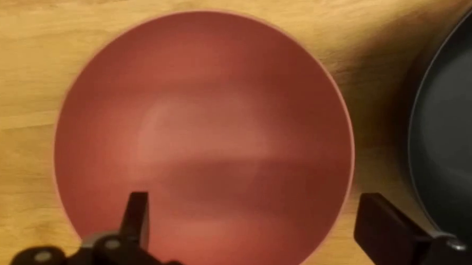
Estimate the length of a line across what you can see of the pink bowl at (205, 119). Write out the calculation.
Physical span ~ 16.8 cm
Edge pixels: (70, 90), (346, 195)
Span in the image = sqrt((346 - 70)**2 + (195 - 90)**2) = 295 px
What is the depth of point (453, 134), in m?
0.265
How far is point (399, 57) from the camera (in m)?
0.261
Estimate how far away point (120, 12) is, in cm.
26.7
